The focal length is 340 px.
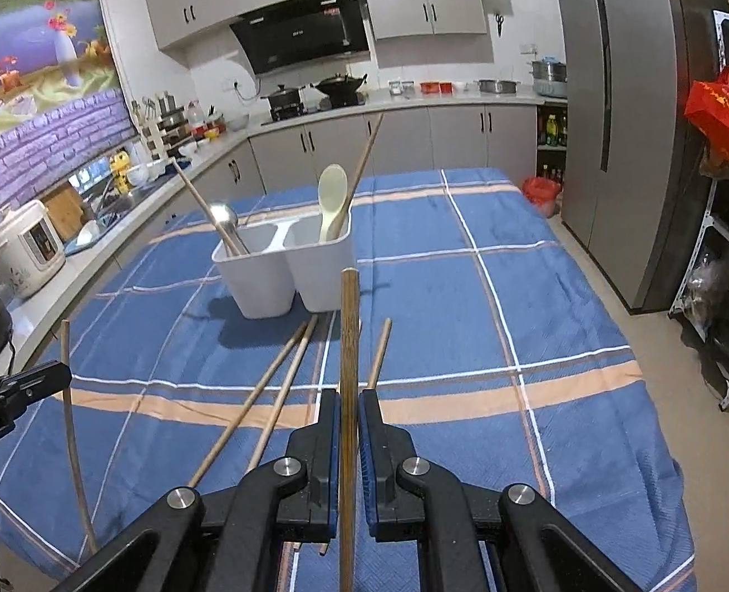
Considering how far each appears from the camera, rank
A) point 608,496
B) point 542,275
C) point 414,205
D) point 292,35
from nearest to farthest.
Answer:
point 608,496, point 542,275, point 414,205, point 292,35

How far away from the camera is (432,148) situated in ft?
6.893

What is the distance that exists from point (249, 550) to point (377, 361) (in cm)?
26.9

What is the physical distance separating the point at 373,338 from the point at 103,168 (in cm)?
190.7

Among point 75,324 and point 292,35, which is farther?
point 292,35

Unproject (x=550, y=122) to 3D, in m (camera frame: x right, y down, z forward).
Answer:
(1.320, -1.226, 1.926)

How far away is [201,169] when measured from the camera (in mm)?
1479

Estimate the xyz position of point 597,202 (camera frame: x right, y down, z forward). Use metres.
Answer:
(1.225, -0.499, 1.435)

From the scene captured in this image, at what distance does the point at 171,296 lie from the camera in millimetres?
472

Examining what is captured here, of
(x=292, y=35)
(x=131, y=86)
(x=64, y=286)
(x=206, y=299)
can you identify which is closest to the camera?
(x=206, y=299)

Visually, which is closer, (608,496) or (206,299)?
(608,496)

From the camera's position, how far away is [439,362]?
0.310 m

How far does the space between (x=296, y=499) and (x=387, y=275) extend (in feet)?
1.211

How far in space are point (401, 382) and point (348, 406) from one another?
191mm

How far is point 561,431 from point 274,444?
241 millimetres

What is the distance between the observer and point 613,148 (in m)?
1.178

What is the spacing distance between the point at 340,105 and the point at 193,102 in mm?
1153

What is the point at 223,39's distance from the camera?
6.511ft

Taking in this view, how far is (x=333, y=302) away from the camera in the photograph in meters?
0.380

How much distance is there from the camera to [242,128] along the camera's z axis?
220.8 centimetres

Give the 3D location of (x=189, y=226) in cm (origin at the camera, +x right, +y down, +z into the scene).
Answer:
(-39.3, -16.2, 69.1)

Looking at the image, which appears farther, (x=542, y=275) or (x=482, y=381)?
(x=542, y=275)

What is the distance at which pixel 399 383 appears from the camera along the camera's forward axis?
0.298m
